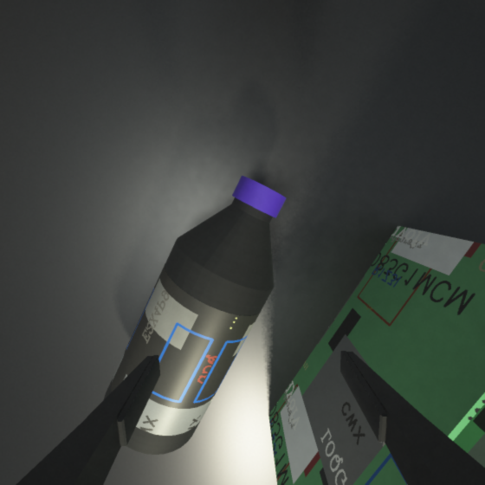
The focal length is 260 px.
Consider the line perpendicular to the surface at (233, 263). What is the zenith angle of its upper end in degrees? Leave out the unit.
32

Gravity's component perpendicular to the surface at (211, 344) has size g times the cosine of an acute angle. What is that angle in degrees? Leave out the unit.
19

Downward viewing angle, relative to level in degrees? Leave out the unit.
79

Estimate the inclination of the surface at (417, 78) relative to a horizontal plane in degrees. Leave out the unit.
0

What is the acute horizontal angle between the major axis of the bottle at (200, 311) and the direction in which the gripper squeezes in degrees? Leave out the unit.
62

